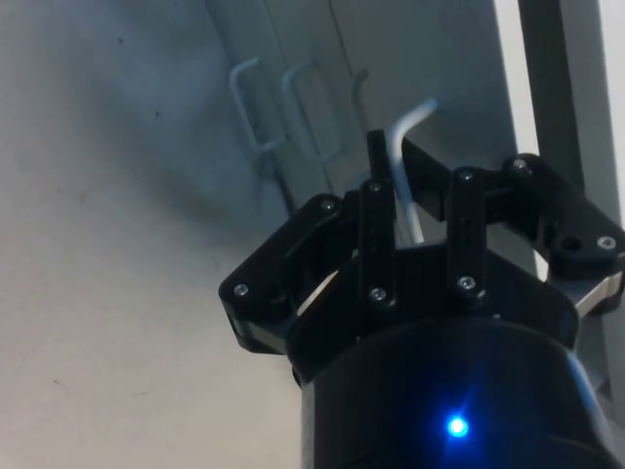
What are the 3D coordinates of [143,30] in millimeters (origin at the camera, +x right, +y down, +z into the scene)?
(-129, -162, 453)

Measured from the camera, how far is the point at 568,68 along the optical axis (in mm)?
231

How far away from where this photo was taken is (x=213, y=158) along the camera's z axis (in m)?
0.51

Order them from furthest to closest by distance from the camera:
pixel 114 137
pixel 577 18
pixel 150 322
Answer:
pixel 150 322 > pixel 114 137 > pixel 577 18

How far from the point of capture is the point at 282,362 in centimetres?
60.6

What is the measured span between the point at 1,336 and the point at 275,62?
29.4cm

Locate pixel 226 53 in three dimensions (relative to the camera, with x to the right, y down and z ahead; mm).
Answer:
(-72, -157, 489)

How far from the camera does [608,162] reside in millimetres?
240

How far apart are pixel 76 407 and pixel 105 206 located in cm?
17.5

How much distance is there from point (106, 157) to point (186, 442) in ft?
0.92

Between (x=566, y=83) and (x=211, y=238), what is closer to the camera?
(x=566, y=83)

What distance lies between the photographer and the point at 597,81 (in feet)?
0.74

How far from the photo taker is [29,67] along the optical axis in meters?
0.42

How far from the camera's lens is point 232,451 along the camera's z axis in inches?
23.84

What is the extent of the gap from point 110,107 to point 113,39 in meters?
0.05

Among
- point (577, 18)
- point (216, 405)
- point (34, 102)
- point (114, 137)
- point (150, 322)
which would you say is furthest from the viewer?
point (216, 405)

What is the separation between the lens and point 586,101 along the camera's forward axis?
0.23m

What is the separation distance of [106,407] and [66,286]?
0.12 meters

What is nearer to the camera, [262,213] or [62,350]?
[62,350]

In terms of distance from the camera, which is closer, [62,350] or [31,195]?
[31,195]

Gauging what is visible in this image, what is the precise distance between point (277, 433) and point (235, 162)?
0.966 ft

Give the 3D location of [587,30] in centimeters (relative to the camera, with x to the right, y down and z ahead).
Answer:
(9.9, -7.7, 21.6)

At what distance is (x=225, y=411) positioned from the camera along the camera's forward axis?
58.7 centimetres
